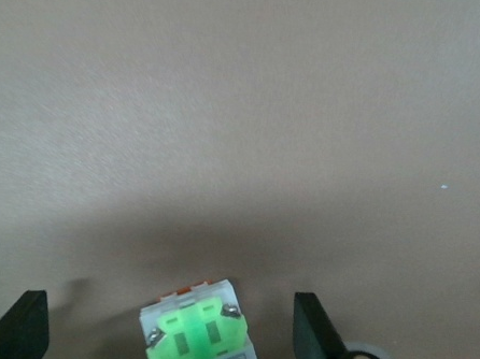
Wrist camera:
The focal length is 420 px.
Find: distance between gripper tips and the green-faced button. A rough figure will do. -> 20 mm
